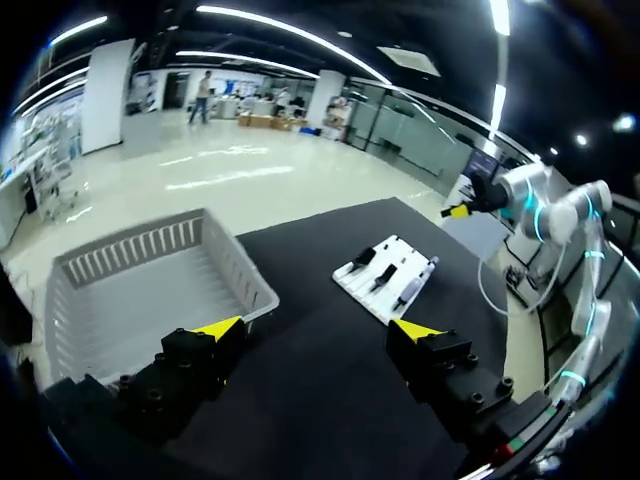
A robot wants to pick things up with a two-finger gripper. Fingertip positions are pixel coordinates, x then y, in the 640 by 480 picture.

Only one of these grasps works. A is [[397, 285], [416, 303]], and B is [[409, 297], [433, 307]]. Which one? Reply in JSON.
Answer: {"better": "A", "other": "finger_hits_object"}

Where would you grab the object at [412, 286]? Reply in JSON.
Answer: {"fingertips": [[398, 288], [414, 301]]}

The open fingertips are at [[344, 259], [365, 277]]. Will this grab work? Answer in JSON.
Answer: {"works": true}

